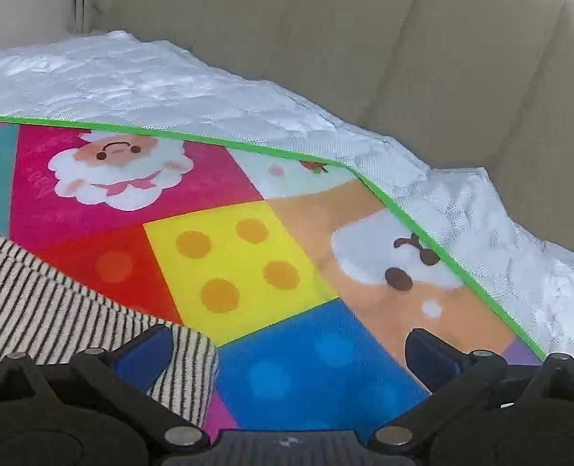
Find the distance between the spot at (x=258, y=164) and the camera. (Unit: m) 0.304 m
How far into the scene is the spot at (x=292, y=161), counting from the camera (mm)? 320 mm
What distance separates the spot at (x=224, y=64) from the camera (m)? 0.562 m
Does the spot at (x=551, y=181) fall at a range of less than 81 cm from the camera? Yes
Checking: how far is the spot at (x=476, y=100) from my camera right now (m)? 0.381 m
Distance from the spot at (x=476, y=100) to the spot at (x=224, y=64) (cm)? 40.6 cm
